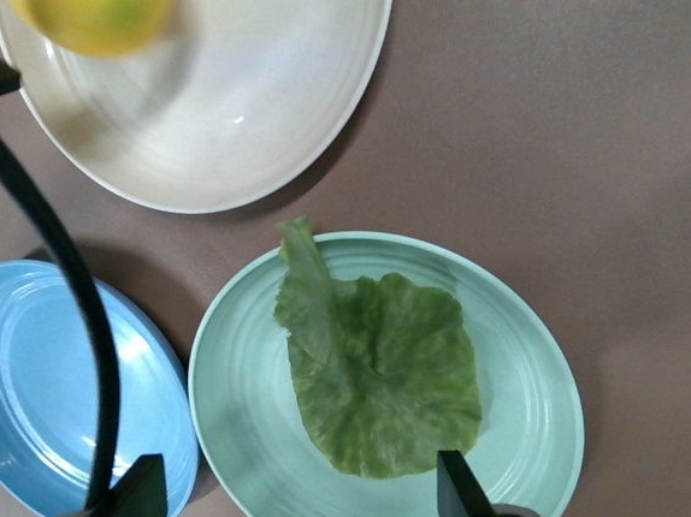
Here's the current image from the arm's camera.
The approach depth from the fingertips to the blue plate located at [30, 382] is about 15.9 centimeters.
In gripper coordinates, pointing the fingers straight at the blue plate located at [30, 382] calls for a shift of 20.0 centimeters left and 2.4 centimeters down.
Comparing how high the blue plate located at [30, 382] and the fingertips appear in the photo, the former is higher.
